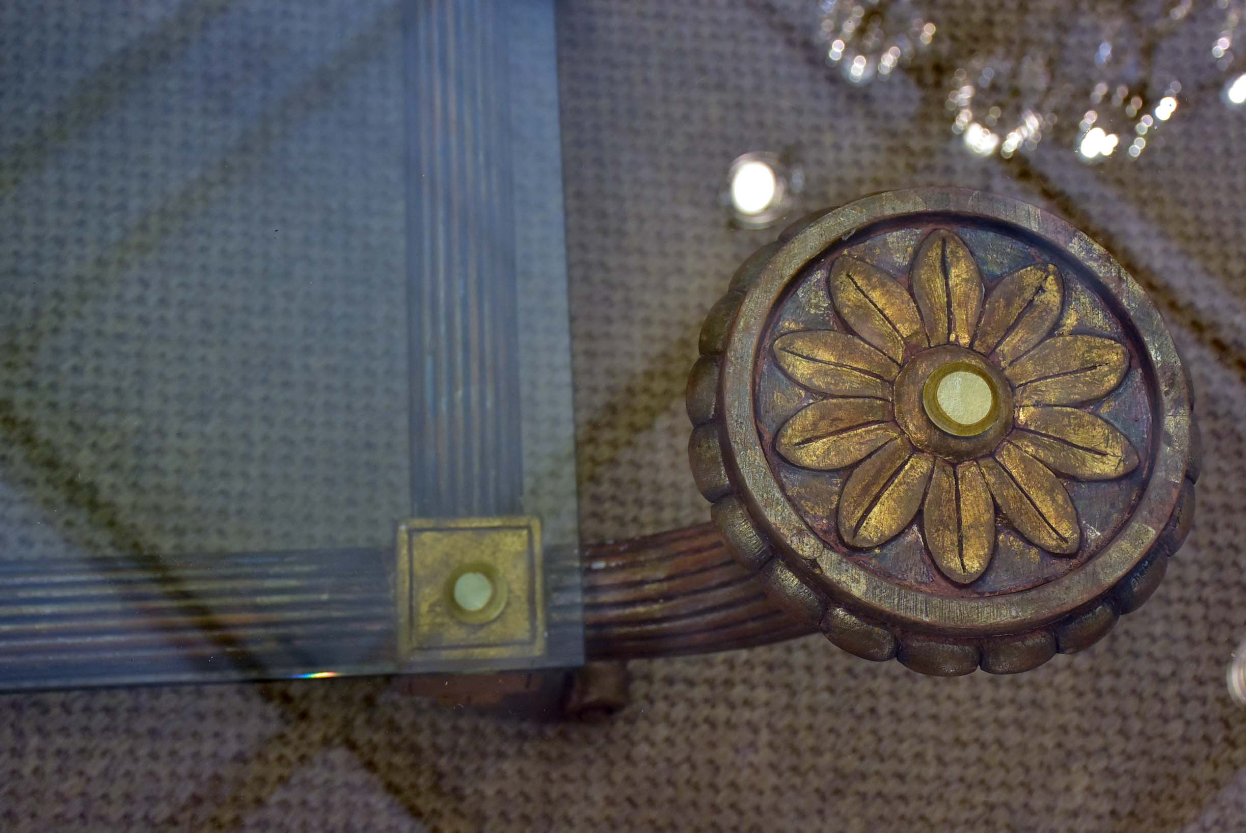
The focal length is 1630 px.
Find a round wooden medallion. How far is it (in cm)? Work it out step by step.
Position in the image: (946, 432)
Edge pixels: (718, 304), (1170, 552)
Size in the image = √((1170 - 718)² + (552 - 304)²) = 516 px
Actual size ≈ 15.7 cm
Depth = focal length × actual size / size in the image = 1630 × 15.7 / 516 = 49.6 cm
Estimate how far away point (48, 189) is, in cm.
63.0
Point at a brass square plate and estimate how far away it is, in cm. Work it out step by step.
Position in the image: (485, 566)
Edge pixels: (397, 594), (542, 585)
Size in the image = √((542 - 397)² + (594 - 585)²) = 145 px
Actual size ≈ 5.0 cm
Depth = focal length × actual size / size in the image = 1630 × 5.0 / 145 = 56.2 cm
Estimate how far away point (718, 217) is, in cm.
69.6
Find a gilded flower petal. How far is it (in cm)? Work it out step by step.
Position in the image: (959, 521)
Edge pixels: (956, 466), (965, 584)
Size in the image = √((965 - 956)² + (584 - 466)²) = 118 px
Actual size ≈ 3.6 cm
Depth = focal length × actual size / size in the image = 1630 × 3.6 / 118 = 49.7 cm
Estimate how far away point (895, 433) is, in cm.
49.7
